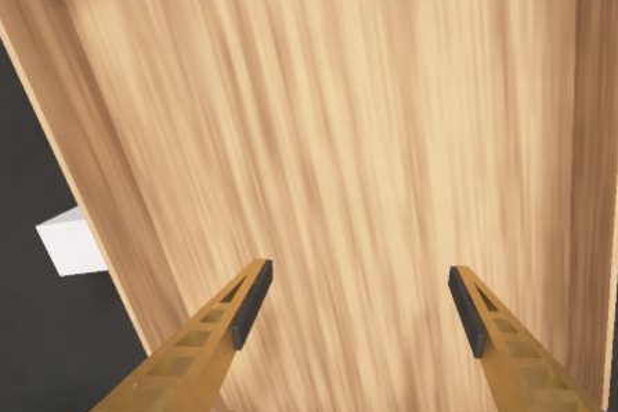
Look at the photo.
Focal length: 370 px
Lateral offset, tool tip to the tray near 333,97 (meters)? Left: 0.011 m
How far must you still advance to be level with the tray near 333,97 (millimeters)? Roughly 30 mm
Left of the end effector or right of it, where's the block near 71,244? Left
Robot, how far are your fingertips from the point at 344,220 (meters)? Roughly 0.032 m
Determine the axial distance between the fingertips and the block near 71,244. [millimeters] Roughly 12 mm
